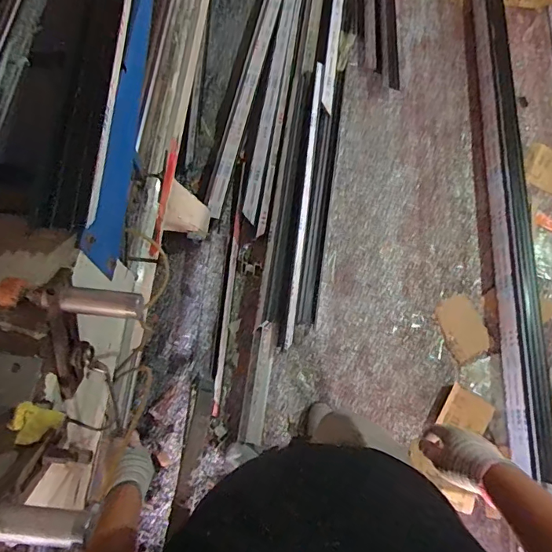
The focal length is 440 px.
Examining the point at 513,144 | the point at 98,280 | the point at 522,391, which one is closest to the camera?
the point at 98,280

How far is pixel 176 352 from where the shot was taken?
1.470 m

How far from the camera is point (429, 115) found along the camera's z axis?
1.882m

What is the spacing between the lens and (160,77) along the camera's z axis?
3.986 feet

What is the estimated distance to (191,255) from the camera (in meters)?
1.581

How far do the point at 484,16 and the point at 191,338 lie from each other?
198.0 centimetres

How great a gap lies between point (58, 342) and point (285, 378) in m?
0.997

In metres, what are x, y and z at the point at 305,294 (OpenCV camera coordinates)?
(0.103, 0.064, 1.569)

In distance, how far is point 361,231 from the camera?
1709 millimetres

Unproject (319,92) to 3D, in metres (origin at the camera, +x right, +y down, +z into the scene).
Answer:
(0.185, -0.774, 1.819)

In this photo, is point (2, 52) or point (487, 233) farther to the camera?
point (487, 233)

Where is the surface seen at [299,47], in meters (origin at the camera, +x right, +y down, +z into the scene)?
(0.105, -1.018, 1.912)

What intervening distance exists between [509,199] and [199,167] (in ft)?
3.873

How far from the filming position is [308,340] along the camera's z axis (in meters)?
1.555

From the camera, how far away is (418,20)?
2053mm

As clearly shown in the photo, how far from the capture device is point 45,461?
0.589 metres

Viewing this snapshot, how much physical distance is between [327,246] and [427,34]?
4.010ft

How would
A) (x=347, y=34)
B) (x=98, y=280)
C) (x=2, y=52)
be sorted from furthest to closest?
(x=347, y=34)
(x=2, y=52)
(x=98, y=280)

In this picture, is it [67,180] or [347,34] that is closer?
[67,180]

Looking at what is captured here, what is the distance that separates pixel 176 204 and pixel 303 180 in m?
0.515

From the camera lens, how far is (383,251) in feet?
5.540

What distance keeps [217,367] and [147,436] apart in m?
0.301
